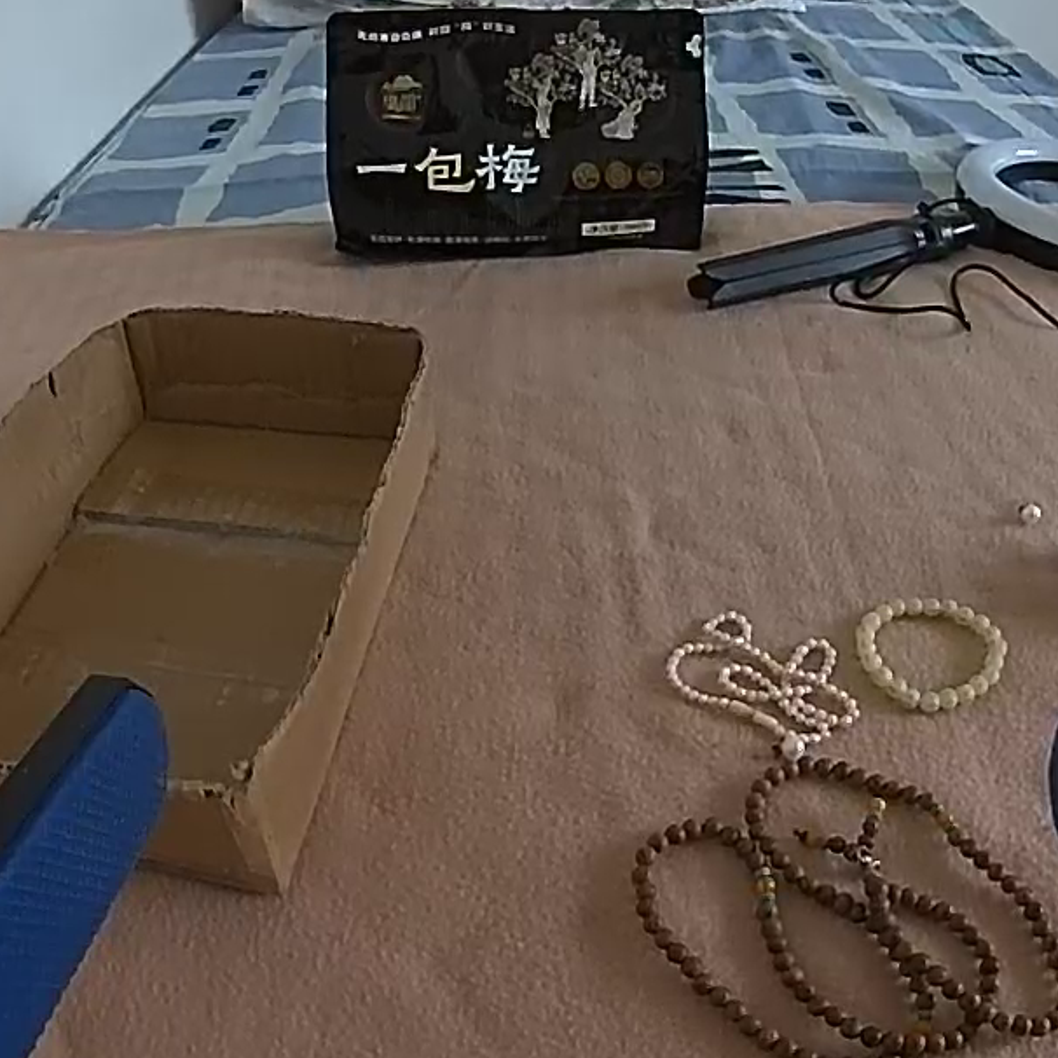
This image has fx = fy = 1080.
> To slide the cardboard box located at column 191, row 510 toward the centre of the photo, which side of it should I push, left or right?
Left.
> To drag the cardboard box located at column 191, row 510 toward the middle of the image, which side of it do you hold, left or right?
Right.
